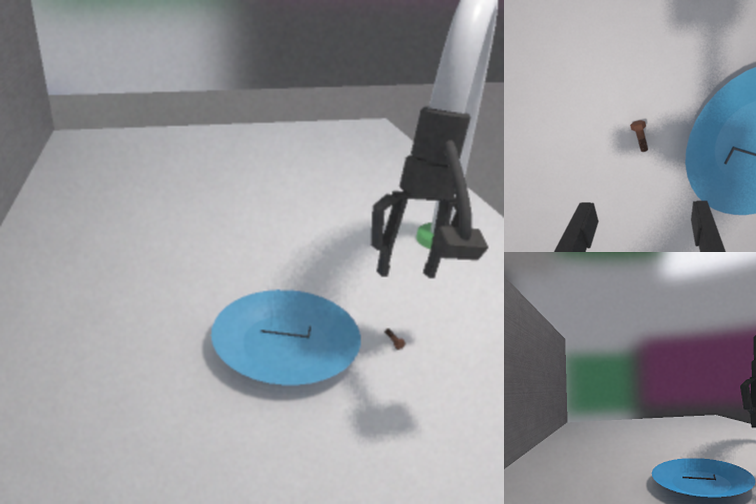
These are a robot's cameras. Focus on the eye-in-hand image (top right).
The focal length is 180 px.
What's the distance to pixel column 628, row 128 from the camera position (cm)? 22.1
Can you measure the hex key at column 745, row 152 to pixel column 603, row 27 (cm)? 22.9
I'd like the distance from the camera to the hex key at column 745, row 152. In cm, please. 22.4
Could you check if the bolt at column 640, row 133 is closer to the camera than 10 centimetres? No.
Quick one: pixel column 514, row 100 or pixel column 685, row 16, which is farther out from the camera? pixel column 514, row 100
